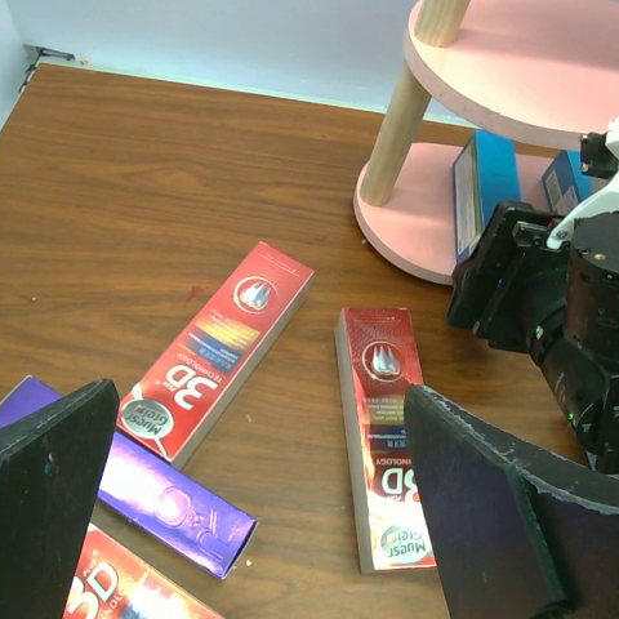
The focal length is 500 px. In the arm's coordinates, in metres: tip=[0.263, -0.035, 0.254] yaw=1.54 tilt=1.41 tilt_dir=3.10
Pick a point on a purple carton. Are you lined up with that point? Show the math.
Purple carton: at (154, 495)
Where the gripper would land if lowered straight down: (241, 519)
Gap right in the image ~ -0.055 m
Gap up in the image ~ 0.013 m
Image right, in the arm's axes = (cos(yaw), sin(yaw)) = (cos(1.54), sin(1.54)) = (0.031, 1.000)
Image up, in the arm's axes = (-sin(yaw), cos(yaw)) = (-1.000, 0.031)
Move = gap right * image right + gap up * image up = -0.055 * (0.031, 1.000) + 0.013 * (-1.000, 0.031) = (-0.015, -0.055) m
Target = tip + move = (0.263, -0.035) + (-0.015, -0.055) = (0.248, -0.090) m
Length of the move = sqrt((-0.015)**2 + (-0.055)**2) = 0.057 m
Lined up (within 0.02 m)? 0.057 >= 0.02, so no
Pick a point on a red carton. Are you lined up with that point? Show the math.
Red carton: at (179, 399)
Where the gripper would land if lowered straight down: (241, 519)
Gap right in the image ~ -0.048 m
Gap up in the image ~ 0.082 m
Image right, in the arm's axes = (cos(yaw), sin(yaw)) = (cos(1.54), sin(1.54)) = (0.031, 1.000)
Image up, in the arm's axes = (-sin(yaw), cos(yaw)) = (-1.000, 0.031)
Move = gap right * image right + gap up * image up = -0.048 * (0.031, 1.000) + 0.082 * (-1.000, 0.031) = (-0.083, -0.045) m
Target = tip + move = (0.263, -0.035) + (-0.083, -0.045) = (0.180, -0.080) m
Length of the move = sqrt((-0.083)**2 + (-0.045)**2) = 0.094 m
Lined up (within 0.02 m)? 0.094 >= 0.02, so no
